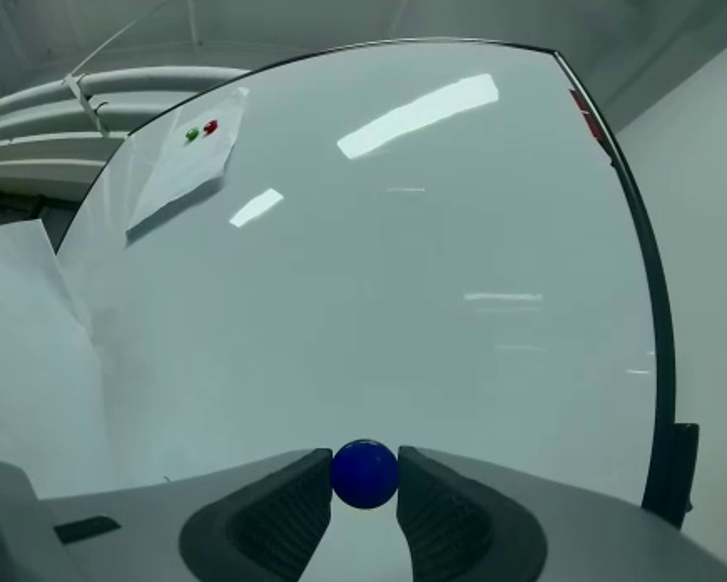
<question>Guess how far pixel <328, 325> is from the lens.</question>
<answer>Approximately 17.4 cm.</answer>
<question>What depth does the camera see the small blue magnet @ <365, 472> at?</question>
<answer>Approximately 8.7 cm.</answer>
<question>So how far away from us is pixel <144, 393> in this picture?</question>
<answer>Approximately 19.2 cm.</answer>
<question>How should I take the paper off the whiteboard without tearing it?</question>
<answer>Support the sheet with one hand and lift off the small round pieces holding it before pulling the paper away.</answer>
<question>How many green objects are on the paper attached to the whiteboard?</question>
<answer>There is one green object on the paper.</answer>
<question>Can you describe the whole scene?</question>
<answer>A gripper faces a large, glossy whiteboard with a dark frame, and a sheet of paper is fixed near its upper left. The board reflects bright lights, and white pipes or ducts can be seen beyond its left side. Another white sheet is at the left edge of the view.</answer>
